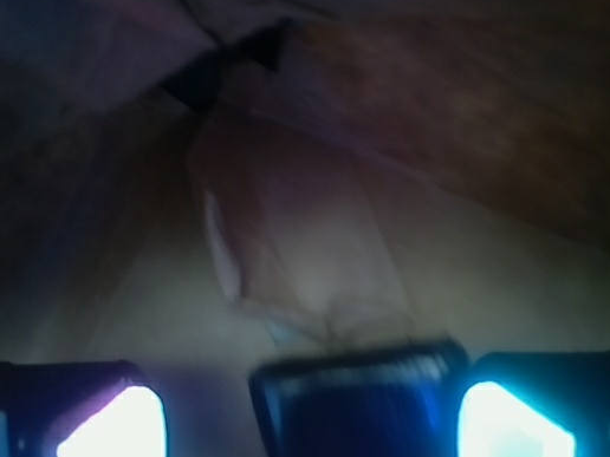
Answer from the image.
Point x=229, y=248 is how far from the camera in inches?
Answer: 4.1 in
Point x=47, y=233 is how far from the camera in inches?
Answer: 3.7 in
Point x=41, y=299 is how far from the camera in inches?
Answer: 3.7 in
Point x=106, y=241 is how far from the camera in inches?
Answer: 4.0 in
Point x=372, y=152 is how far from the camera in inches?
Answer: 4.4 in
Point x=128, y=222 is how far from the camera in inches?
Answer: 4.1 in
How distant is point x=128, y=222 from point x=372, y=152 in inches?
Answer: 2.7 in
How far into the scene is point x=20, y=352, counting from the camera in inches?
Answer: 3.5 in
